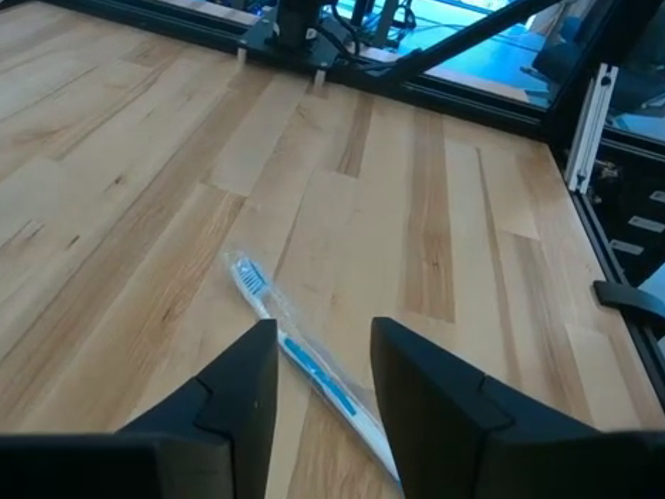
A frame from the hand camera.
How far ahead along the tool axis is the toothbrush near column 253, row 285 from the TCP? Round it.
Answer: To be level with the toothbrush near column 253, row 285, the gripper must still advance 0.19 m.
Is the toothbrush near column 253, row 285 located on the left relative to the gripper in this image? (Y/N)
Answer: Y
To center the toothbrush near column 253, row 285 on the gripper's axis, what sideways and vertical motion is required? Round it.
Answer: Aligning the claw with the toothbrush near column 253, row 285 in the tool frame takes 0.03 m to the left and 0.07 m down.
